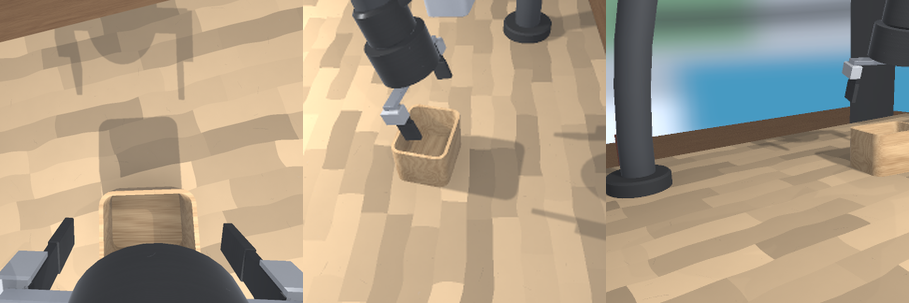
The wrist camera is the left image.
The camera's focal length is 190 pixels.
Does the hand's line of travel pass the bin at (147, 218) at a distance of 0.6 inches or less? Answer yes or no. no
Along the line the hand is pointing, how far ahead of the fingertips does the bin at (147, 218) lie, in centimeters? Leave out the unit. 9.0
